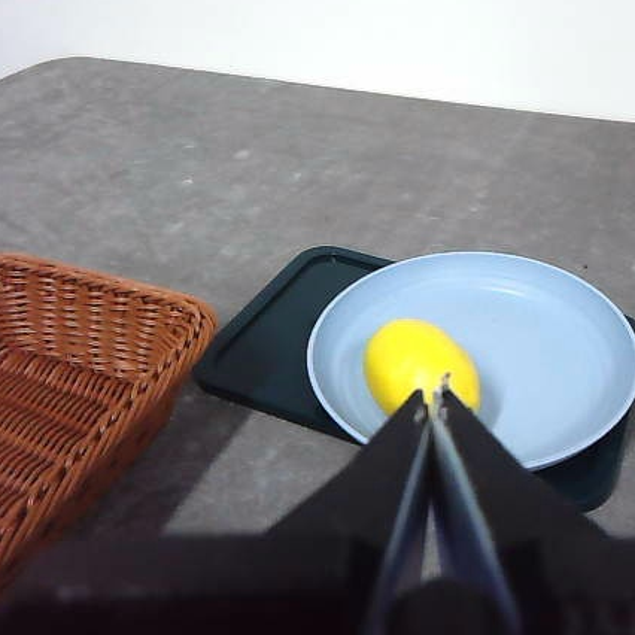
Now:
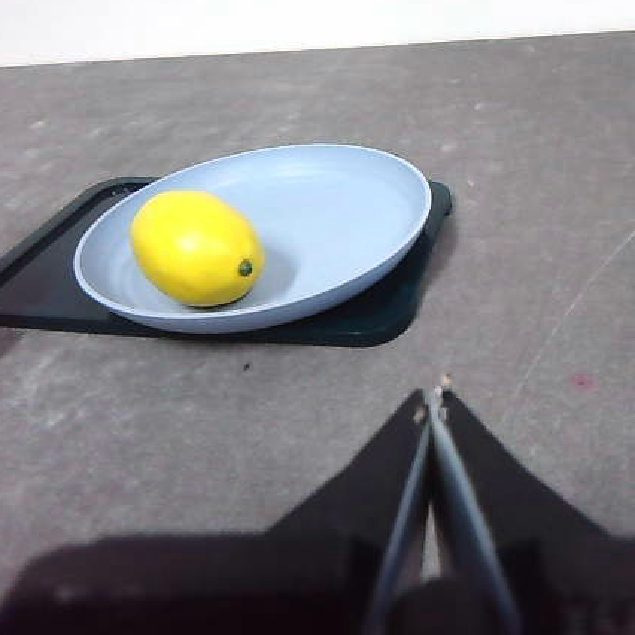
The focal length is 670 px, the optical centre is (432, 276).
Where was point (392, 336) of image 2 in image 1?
[593, 507]
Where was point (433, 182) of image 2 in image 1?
[627, 316]
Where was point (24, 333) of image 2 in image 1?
[250, 413]
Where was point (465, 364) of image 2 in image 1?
out of view
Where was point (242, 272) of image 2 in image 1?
hidden
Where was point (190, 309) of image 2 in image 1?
hidden
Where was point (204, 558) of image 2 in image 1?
on the gripper
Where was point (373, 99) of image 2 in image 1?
[560, 186]
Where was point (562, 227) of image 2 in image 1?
out of view
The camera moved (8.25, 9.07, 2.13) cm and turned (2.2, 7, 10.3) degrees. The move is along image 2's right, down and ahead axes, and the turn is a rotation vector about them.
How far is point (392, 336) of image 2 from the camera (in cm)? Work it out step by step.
Match in image 1: (593, 507)
Lens distortion: small
Without the rotation = (593, 507) rotated by (-2.2, -7, -10.3) degrees = (551, 505)
Disparity in y = 505 - 336 = 169 px
Pixels from centre = 505 - 276 = 229 px
Depth = (focal length * move down - pixels from centre * move ahead) / disparity = (670 * 9.07 - 229 * 2.13) / 169 = (6076.9 - 487.77) / 169 = 5589.13 / 169 = 33.1 cm
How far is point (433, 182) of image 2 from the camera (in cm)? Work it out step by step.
Match in image 1: (627, 316)
Lens distortion: small
Without the rotation = (627, 316) rotated by (-2.2, -7, -10.3) degrees = (548, 313)
Disparity in y = 313 - 182 = 131 px
Pixels from centre = 313 - 276 = 37 px
Depth = (focal length * move down - pixels from centre * move ahead) / disparity = (670 * 9.07 - 37 * 2.13) / 131 = (6076.9 - 78.81) / 131 = 5998.09 / 131 = 45.8 cm
